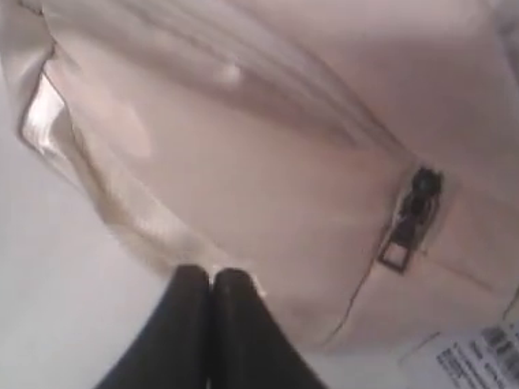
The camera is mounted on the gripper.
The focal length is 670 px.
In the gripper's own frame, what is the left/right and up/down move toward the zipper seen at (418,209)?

Aligning the claw with the zipper seen at (418,209) in the end effector's frame takes 7.9 cm to the right and 4.1 cm down.

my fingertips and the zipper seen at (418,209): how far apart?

Right now, the zipper seen at (418,209) is 15.4 cm from the gripper tips.

